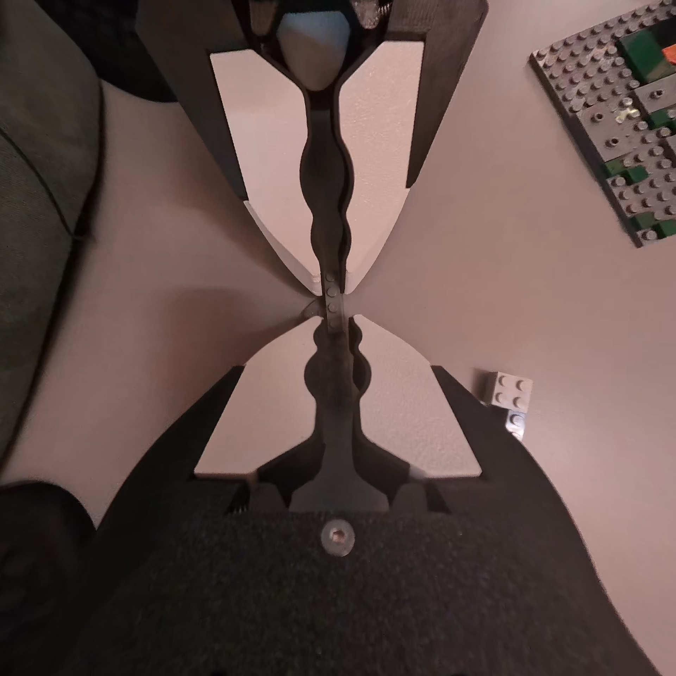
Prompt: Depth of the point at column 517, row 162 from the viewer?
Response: It's about 0.161 metres away.

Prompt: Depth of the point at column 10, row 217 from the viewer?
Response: It's about 0.133 metres away.

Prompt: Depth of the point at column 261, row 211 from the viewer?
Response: It's about 0.112 metres away.

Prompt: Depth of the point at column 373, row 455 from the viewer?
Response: It's about 0.069 metres away.

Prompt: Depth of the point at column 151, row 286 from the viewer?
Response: It's about 0.172 metres away.

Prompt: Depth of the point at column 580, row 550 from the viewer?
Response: It's about 0.051 metres away.

